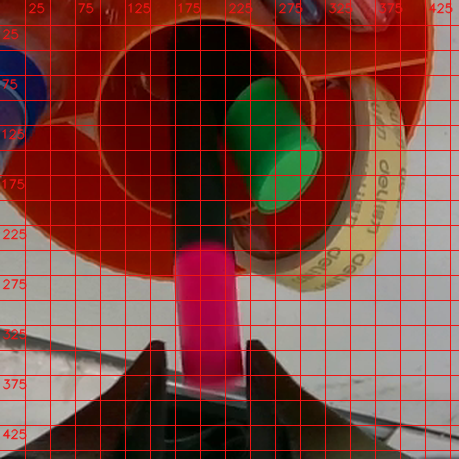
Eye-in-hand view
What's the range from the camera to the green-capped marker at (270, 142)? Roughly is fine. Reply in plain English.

The camera is 163 mm from the green-capped marker at (270, 142).

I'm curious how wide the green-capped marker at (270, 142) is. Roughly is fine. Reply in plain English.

About 24 mm, judging by the image.

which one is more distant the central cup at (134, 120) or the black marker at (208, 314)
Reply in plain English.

The more distant is the central cup.

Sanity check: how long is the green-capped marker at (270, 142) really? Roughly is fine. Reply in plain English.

Maybe 36 mm.

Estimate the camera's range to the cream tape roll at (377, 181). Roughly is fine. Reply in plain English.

172 mm from the camera.

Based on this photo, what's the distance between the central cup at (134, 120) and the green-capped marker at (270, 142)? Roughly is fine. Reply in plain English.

54 mm

